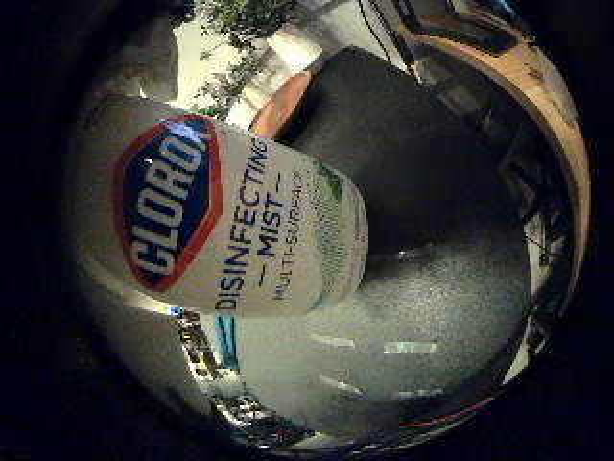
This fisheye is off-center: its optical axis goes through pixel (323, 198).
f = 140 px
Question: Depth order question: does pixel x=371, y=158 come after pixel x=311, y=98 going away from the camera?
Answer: No.

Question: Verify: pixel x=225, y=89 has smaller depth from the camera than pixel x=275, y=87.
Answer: Yes.

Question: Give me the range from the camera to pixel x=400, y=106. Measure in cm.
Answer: I'd say 13.6 cm.

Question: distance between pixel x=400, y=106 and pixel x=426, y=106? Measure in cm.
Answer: Roughly 3.1 cm in a straight line.

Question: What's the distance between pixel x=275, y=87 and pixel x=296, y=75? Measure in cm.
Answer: Around 22.1 cm, point to point.

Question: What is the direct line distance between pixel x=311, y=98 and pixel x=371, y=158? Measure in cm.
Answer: My estimate is 22.7 cm.

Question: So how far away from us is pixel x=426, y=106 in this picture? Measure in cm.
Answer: Estimated at 11.5 cm.

